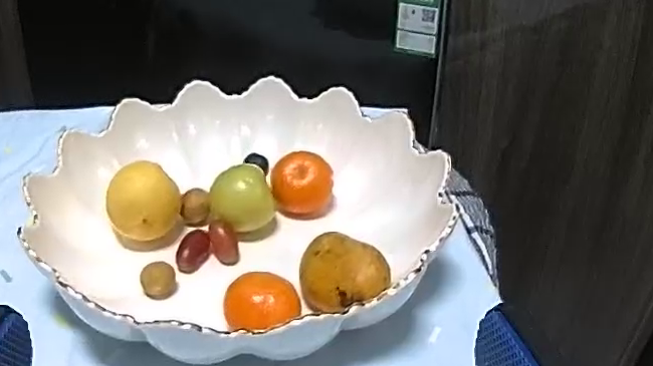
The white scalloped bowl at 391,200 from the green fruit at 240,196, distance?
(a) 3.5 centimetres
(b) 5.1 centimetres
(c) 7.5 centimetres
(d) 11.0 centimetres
(d)
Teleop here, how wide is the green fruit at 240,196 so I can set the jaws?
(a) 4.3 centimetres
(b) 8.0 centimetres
(a)
